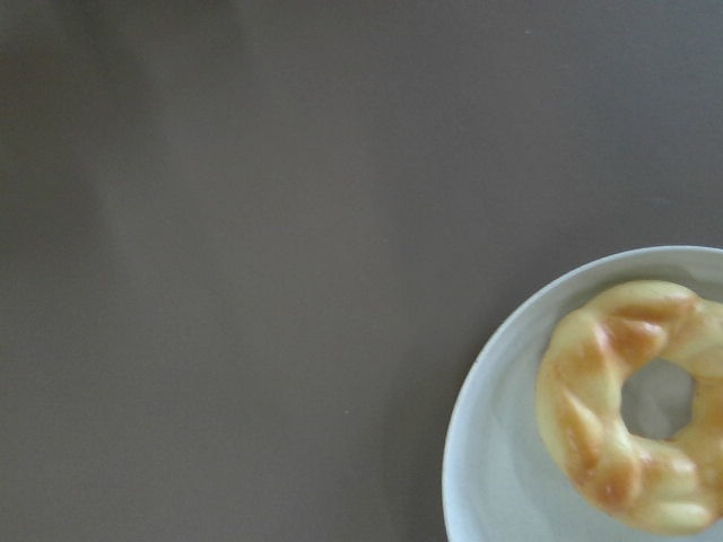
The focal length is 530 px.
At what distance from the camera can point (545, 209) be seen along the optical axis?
247 mm

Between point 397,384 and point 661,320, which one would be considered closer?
point 661,320

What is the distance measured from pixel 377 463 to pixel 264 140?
163 mm

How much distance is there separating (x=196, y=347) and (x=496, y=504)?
154mm

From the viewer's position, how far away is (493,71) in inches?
9.92

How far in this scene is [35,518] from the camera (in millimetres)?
250

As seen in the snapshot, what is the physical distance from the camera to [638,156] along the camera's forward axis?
0.809ft

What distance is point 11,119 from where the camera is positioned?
0.26 metres

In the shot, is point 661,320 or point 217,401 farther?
point 217,401

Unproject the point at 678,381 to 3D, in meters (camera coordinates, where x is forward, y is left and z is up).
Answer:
(0.226, -0.136, -0.046)

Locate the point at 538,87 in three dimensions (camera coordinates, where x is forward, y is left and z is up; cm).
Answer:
(25.0, -8.4, 8.9)

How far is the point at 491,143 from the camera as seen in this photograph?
0.25m

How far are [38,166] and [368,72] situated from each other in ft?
0.56

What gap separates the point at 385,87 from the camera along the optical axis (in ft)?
0.83

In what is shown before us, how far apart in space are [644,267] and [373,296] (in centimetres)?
11.8

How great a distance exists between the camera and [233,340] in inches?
9.87

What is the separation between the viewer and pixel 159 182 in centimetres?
25.6

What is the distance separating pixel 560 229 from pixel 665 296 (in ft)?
0.18

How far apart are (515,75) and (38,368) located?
27.0cm

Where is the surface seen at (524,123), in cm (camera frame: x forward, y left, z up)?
(25.0, -7.7, 7.2)
